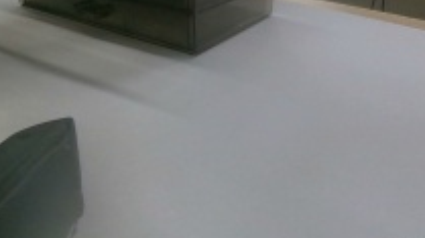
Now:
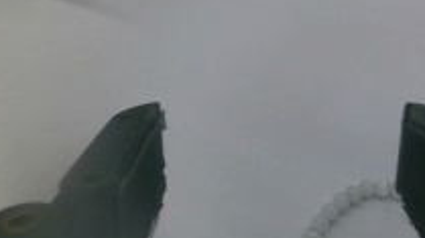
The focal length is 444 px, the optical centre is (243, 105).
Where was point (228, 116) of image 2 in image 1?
[275, 190]
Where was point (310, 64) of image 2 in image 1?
[338, 153]
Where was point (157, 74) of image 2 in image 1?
[209, 155]
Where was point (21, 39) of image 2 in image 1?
[86, 123]
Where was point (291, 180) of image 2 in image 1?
out of view
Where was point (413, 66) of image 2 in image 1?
[424, 158]
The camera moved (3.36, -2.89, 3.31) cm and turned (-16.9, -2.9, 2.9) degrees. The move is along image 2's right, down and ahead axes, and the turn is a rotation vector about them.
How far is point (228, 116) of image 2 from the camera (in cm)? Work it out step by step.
Same point in image 1: (275, 190)
Lens distortion: small
Corrected for the turn = (275, 190) rotated by (16.9, 2.9, -2.9) degrees = (298, 56)
Disparity in x = 298 - 228 = 70 px
Pixels from centre = 298 - 243 = 55 px
Depth = (focal length * move right - pixels from centre * move ahead) / disparity = (444 * 3.36 - 55 * 3.31) / 70 = (1491.84 - 182.05) / 70 = 1309.79 / 70 = 18.7 cm
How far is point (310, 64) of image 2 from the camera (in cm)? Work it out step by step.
Same point in image 1: (338, 153)
Lens distortion: small
Corrected for the turn = (338, 153) rotated by (16.9, 2.9, -2.9) degrees = (362, 15)
Disparity in x = 362 - 310 = 52 px
Pixels from centre = 362 - 243 = 119 px
Depth = (focal length * move right - pixels from centre * move ahead) / disparity = (444 * 3.36 - 119 * 3.31) / 52 = (1491.84 - 393.89) / 52 = 1097.95 / 52 = 21.1 cm
